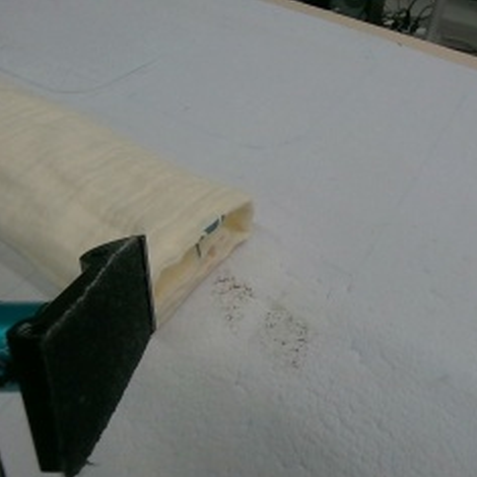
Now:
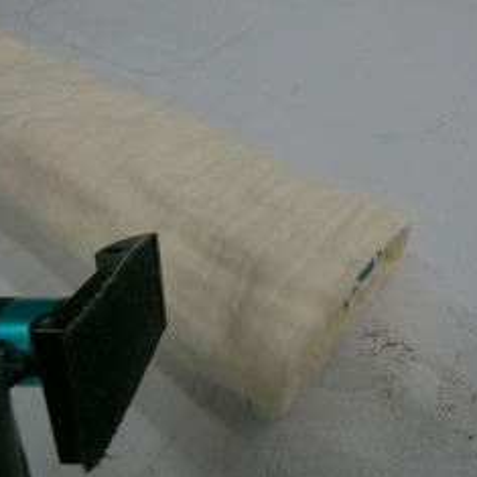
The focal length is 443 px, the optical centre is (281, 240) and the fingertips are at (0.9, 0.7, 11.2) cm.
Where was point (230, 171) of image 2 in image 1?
[125, 164]
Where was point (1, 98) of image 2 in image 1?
out of view
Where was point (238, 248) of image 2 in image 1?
[125, 214]
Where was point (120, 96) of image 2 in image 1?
[40, 104]
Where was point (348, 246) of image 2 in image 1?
[202, 211]
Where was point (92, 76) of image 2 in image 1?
[14, 87]
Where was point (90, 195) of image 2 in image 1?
[14, 178]
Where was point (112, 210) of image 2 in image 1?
[32, 188]
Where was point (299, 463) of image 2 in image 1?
[158, 364]
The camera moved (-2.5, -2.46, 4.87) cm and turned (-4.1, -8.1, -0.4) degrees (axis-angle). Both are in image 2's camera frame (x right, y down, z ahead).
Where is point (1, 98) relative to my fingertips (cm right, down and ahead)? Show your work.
Match in image 1: out of view, so can't triangulate
Depth ~ 18.3 cm
Right of the camera ~ -11.7 cm
Down from the camera ~ -6.0 cm
From the fingertips = (right, down, depth) - fingertips = (-11.7, -6.0, 18.3) - (0.9, 0.7, 11.2) = (-12.6, -6.7, 7.1) cm
Is that point where the fingertips would close? no
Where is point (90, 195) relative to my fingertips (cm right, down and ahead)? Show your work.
Match in image 1: (14, 178)
Lens distortion: small
Corrected for the turn = (14, 178) rotated by (4.1, 8.1, 0.4) degrees = (91, 149)
Shift in y = 149 - 195 = -46 px
Pixels from centre = 149 - 240 = -91 px
Depth = (focal length * move down - pixels from centre * move ahead) / shift = (443 * (-2.46) - (-91) * 4.87) / (-46) = (-1089.78 - (-443.17)) / (-46) = -646.61 / (-46) = 14.1 cm
Right of the camera = (x - centre x) * depth / focal length = (90 - 281) * 14.1 / 443 = -6.1 cm
Down from the camera = (y - centre y) * depth / focal length = (195 - 240) * 14.1 / 443 = -1.4 cm
From the fingertips = (right, down, depth) - fingertips = (-6.1, -1.4, 14.1) - (0.9, 0.7, 11.2) = (-7.0, -2.1, 2.9) cm
Is that point where the fingertips would close? no
